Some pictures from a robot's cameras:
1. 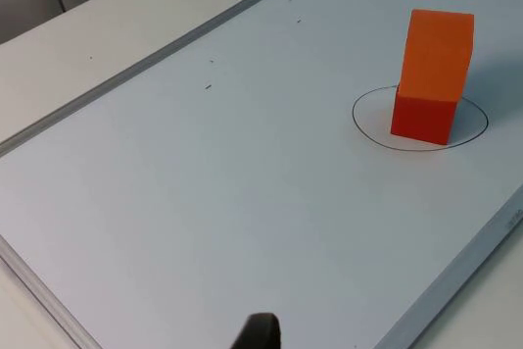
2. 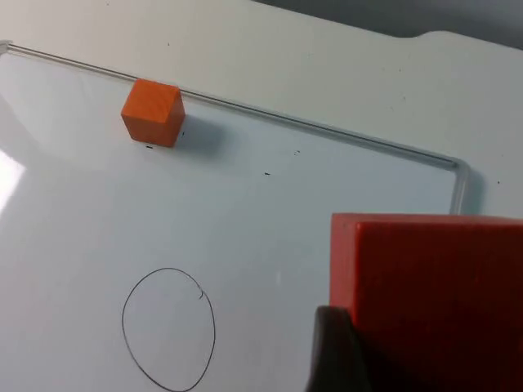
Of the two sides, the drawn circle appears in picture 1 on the right.
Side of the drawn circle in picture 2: left.
